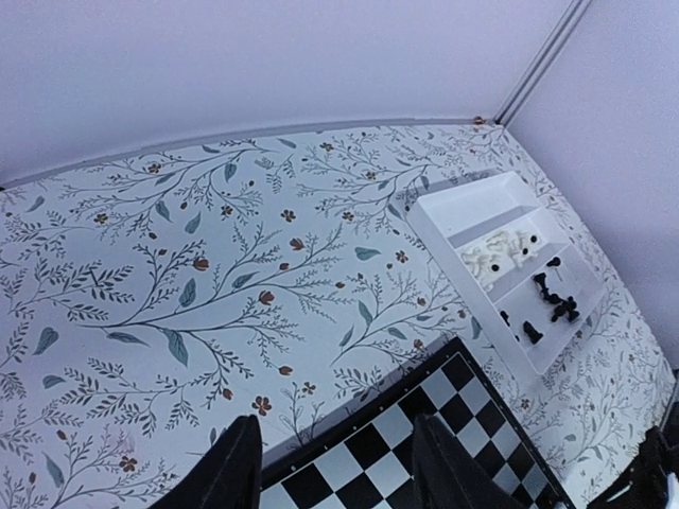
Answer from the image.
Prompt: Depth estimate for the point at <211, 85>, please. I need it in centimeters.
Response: ~40.1 centimeters

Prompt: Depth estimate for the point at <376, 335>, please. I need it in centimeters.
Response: ~35.9 centimeters

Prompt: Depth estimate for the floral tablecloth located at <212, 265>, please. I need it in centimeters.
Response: ~34.6 centimeters

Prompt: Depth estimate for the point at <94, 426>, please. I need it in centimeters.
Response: ~22.8 centimeters

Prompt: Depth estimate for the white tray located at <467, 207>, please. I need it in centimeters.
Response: ~51.0 centimeters

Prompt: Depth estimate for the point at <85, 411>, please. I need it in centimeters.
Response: ~23.1 centimeters

